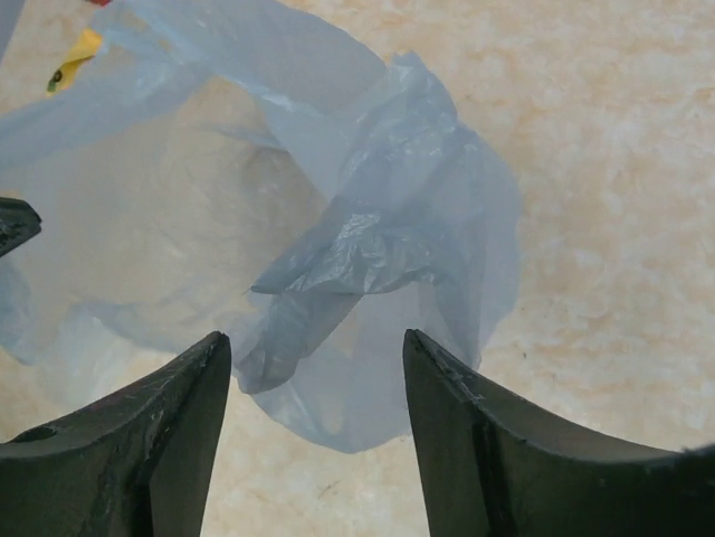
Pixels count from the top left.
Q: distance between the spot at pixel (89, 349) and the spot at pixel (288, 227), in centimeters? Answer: 26.9
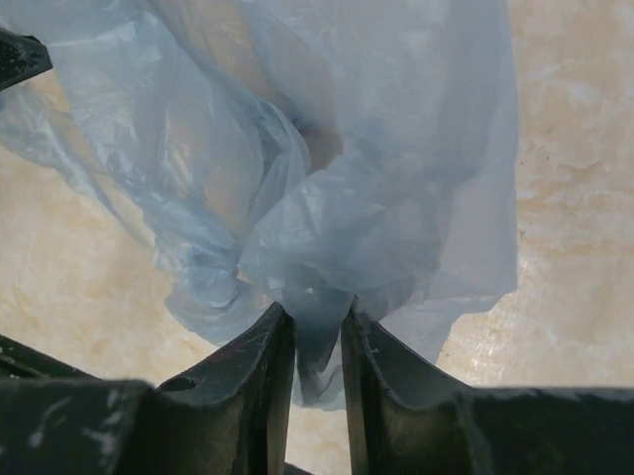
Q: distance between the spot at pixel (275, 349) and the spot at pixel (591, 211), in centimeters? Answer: 29.5
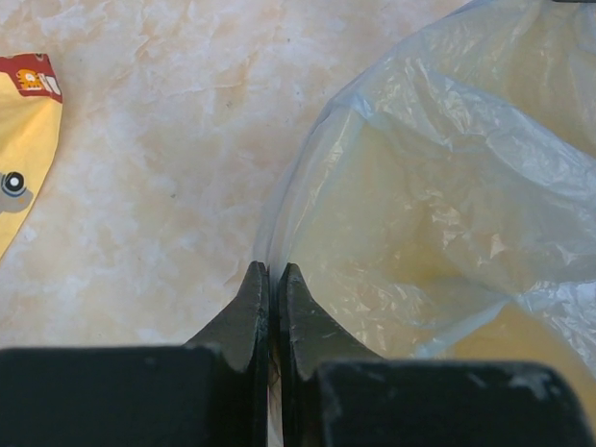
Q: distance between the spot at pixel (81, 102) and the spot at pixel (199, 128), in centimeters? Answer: 11.3
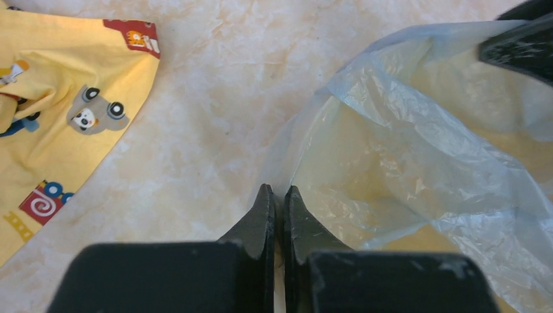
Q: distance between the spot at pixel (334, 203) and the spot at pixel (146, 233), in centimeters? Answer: 26.1
